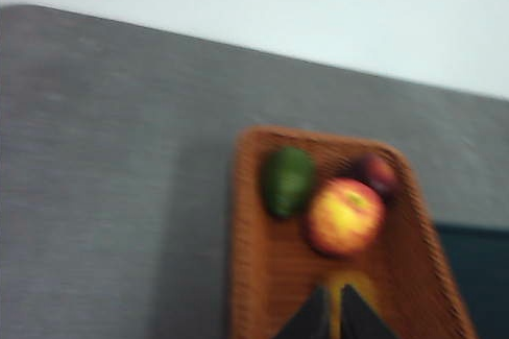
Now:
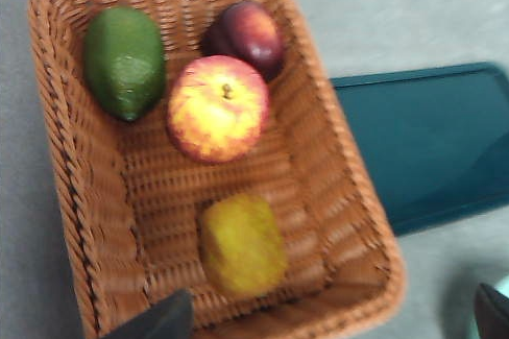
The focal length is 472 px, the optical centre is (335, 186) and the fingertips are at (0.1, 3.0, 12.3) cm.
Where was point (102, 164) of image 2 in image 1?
[261, 236]
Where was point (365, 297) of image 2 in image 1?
out of view
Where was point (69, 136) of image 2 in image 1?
[249, 208]
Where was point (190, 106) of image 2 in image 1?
[328, 205]
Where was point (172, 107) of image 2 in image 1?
[315, 206]
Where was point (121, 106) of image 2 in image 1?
[280, 205]
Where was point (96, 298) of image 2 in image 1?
[246, 308]
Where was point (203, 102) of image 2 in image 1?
[337, 203]
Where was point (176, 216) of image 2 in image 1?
[298, 288]
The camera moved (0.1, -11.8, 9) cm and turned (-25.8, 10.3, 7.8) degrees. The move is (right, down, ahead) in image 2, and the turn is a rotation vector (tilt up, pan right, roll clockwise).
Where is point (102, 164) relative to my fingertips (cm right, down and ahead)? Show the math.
In image 1: (261, 236)
Lens distortion: small
Corrected for the turn = (261, 236) rotated by (25.8, -10.3, -7.8) degrees = (156, 31)
Shift in y = 31 - 164 = -133 px
Pixels from centre = 31 - 186 = -155 px
Depth = (focal length * move down - pixels from centre * move ahead) / shift = (472 * (-11.8) - (-155) * 9) / (-133) = (-5569.6 - (-1395)) / (-133) = -4174.6 / (-133) = 31.4 cm
Right of the camera = (x - centre x) * depth / focal length = (102 - 335) * 31.4 / 472 = -15.5 cm
Down from the camera = (y - centre y) * depth / focal length = (164 - 186) * 31.4 / 472 = -1.5 cm
From the fingertips = (right, down, depth) - fingertips = (-15.5, -1.5, 31.4) - (0.1, 3.0, 12.3) = (-15.6, -4.5, 19.1) cm
Between the fingers? no
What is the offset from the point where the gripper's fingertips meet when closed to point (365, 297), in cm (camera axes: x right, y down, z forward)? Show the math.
In image 1: out of view, so can't triangulate
Depth ≈ 31.9 cm
Right of the camera = (x - centre x) * depth / focal length = (365 - 335) * 31.9 / 472 = 2.0 cm
Down from the camera = (y - centre y) * depth / focal length = (297 - 186) * 31.9 / 472 = 7.5 cm
From the fingertips = (right, down, depth) - fingertips = (2.0, 7.5, 31.9) - (0.1, 3.0, 12.3) = (1.9, 4.5, 19.6) cm
Between the fingers? no
